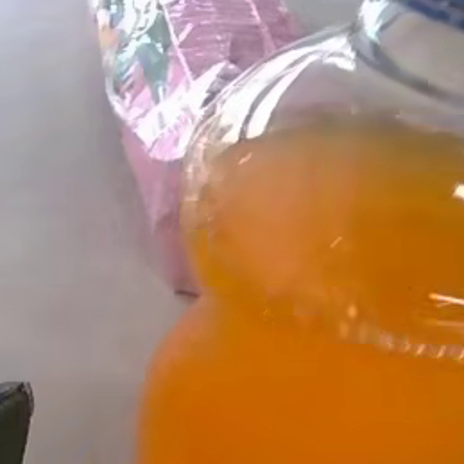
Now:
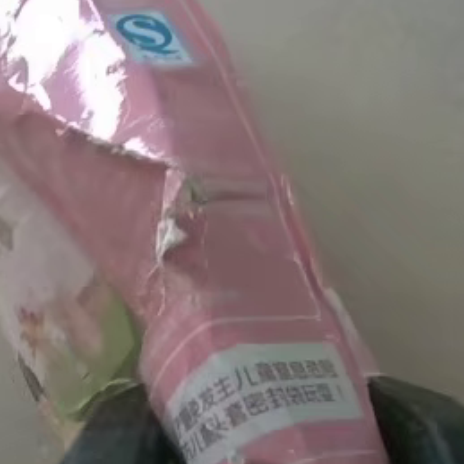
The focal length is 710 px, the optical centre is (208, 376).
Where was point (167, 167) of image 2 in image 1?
out of view
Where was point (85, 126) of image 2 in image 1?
out of view
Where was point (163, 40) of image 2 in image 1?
out of view
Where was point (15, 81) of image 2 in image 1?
out of view
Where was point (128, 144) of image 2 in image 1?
out of view
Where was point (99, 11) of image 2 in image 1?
out of view
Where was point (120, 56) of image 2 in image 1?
out of view
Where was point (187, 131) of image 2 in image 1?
out of view
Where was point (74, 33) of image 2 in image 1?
out of view
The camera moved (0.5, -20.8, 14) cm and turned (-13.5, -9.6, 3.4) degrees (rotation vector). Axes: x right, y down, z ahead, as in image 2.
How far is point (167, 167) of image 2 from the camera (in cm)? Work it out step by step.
Same point in image 1: out of view, so can't triangulate
Depth ≈ 8.5 cm
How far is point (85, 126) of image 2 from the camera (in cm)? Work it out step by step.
Same point in image 1: out of view, so can't triangulate
Depth ≈ 9.2 cm
